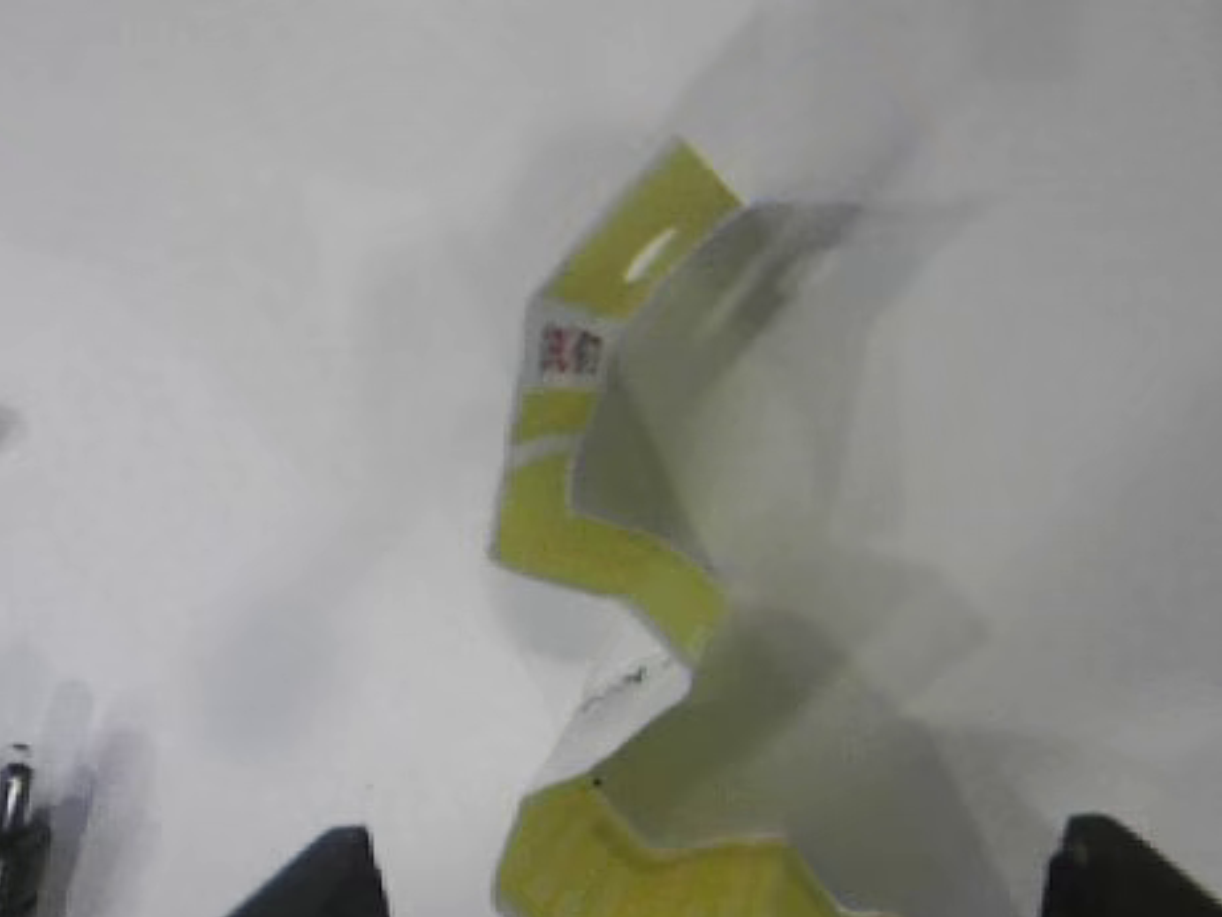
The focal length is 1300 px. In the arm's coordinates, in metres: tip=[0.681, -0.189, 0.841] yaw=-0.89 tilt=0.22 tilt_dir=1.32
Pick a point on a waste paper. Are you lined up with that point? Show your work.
Waste paper: at (714, 719)
Going straight down, the gripper lands at: (743, 703)
Gap right in the picture ≈ -0.004 m
Gap up in the picture ≈ -0.002 m
Picture right, in the arm's axes = (cos(yaw), sin(yaw)) = (cos(-0.89), sin(-0.89)) = (0.629, -0.777)
Picture up, in the arm's axes = (-sin(yaw), cos(yaw)) = (0.777, 0.629)
Move = gap right · picture right + gap up · picture up = -0.004 · (0.629, -0.777) + (-0.002) · (0.777, 0.629) = (-0.004, 0.002) m
Target = tip + move = (0.681, -0.189) + (-0.004, 0.002) = (0.677, -0.187) m
Length of the move = √((-0.004)² + 0.002²) = 0.004 m
Lined up (within 0.02 m)? 0.004 < 0.02, so yes
